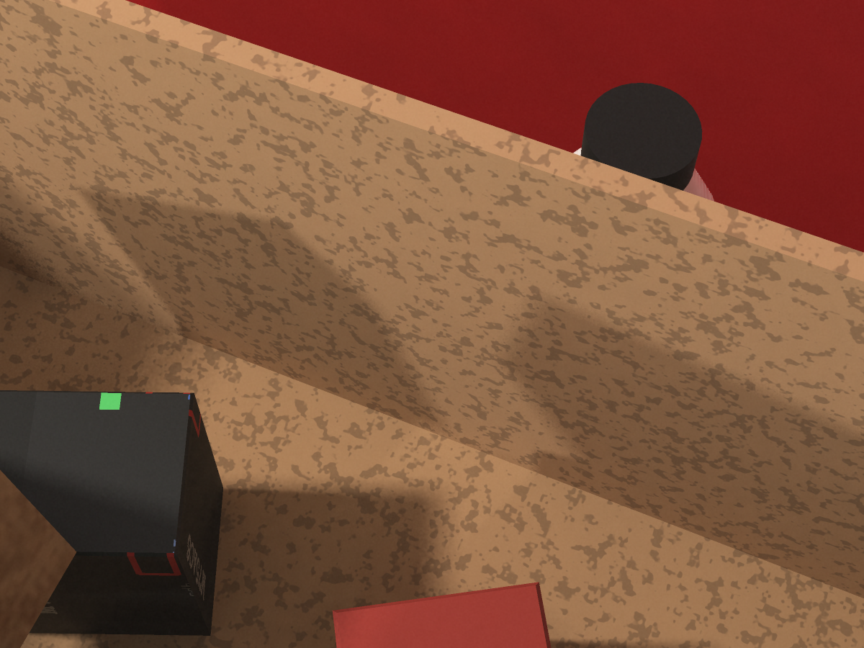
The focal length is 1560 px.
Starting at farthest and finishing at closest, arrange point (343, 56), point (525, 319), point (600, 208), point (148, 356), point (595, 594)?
point (343, 56)
point (148, 356)
point (595, 594)
point (525, 319)
point (600, 208)

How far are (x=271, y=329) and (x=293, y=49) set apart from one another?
0.462 m

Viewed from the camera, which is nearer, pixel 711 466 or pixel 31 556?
pixel 31 556

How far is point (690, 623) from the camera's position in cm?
47.9

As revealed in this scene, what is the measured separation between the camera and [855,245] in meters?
0.841

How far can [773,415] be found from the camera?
0.409 metres

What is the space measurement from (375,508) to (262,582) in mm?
43

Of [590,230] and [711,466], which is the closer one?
[590,230]

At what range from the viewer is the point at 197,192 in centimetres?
43.5

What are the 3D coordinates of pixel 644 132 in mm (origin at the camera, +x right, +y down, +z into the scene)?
(54, -49, 399)

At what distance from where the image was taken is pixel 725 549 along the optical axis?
1.608 feet

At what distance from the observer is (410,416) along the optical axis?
0.506 metres

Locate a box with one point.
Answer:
(120,506)

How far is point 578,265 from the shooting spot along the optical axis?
38.6cm

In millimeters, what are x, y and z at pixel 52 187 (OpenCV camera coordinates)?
(-114, -41, 470)

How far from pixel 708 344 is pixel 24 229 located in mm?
234

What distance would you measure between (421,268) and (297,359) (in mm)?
97

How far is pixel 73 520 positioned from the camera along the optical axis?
1.377ft
